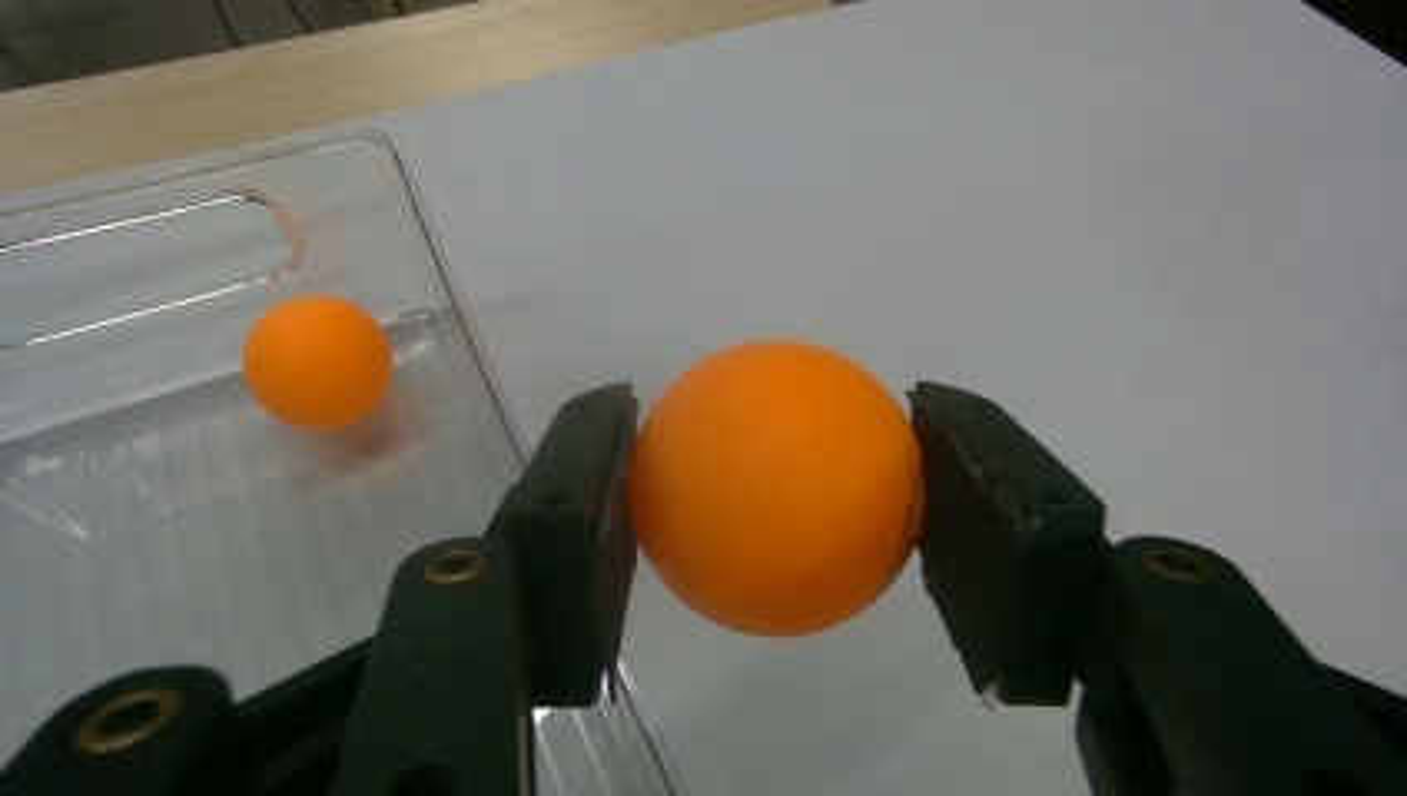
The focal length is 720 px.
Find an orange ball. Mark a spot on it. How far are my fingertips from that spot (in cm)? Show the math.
Where the fingertips would meet: pixel (765, 445), depth: about 11.4 cm
Orange ball: pixel (320, 363), depth: about 20.1 cm
Ahead = object depth - fingertip depth = 20.1 - 11.4 = 8.7 cm
Right of the fingertips: about -11.7 cm
Down from the fingertips: about -1.7 cm
Straight-line distance = sqrt(ahead^2 + right^2 + down^2) = sqrt(8.7^2 + (-11.7)^2 + (-1.7)^2) = 14.7 cm
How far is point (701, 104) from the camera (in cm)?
33.2
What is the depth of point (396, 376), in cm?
24.3
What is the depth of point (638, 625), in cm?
20.9
